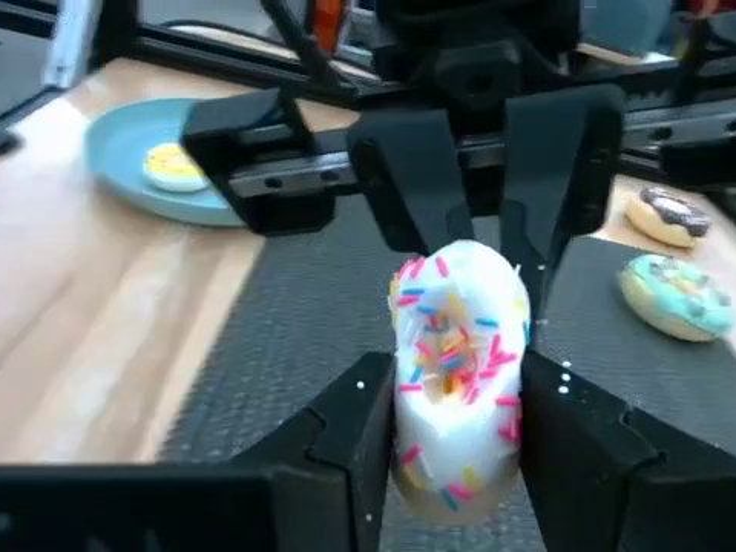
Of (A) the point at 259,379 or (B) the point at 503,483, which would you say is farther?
(A) the point at 259,379

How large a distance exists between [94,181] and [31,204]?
0.045 metres

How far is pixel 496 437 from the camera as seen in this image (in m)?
0.082

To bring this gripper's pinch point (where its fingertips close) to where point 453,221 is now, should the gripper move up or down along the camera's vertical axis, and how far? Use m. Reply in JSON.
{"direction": "up", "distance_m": 0.034}

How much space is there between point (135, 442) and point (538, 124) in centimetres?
19.9

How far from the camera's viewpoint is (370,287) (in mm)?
327

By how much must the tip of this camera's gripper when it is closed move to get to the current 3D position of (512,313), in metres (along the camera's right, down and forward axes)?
(0.009, -0.012, -0.016)

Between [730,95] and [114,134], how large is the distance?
39.6 cm

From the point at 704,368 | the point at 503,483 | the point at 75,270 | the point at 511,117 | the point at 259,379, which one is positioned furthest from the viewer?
the point at 704,368

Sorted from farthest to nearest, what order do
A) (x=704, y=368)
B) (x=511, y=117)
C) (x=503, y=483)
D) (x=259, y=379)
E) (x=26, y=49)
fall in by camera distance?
(x=26, y=49) → (x=704, y=368) → (x=259, y=379) → (x=511, y=117) → (x=503, y=483)

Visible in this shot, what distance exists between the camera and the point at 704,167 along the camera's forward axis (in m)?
0.155

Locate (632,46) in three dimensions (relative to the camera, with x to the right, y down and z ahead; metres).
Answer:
(1.065, -0.923, 1.920)

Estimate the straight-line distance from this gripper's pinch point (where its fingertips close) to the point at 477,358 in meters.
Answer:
0.021

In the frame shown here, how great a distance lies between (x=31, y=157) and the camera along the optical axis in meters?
0.363

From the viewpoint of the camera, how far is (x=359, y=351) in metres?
0.280

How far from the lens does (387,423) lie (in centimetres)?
8.6

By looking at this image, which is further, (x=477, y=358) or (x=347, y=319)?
(x=347, y=319)

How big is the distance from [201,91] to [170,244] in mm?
267

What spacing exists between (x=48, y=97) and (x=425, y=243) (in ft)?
1.472

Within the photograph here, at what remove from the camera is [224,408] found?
234mm

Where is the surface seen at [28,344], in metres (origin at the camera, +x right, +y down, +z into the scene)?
(-0.158, 0.032, 0.241)

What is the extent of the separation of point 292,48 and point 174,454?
0.459 m

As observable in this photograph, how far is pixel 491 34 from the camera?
140 millimetres

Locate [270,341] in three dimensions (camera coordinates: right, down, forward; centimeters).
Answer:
(-5.2, 3.5, 27.3)

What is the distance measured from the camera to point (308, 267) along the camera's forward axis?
1.082ft

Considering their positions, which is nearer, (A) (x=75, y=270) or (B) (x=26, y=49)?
(A) (x=75, y=270)

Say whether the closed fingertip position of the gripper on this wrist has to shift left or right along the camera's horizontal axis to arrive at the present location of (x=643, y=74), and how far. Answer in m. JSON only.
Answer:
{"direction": "right", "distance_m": 0.060}
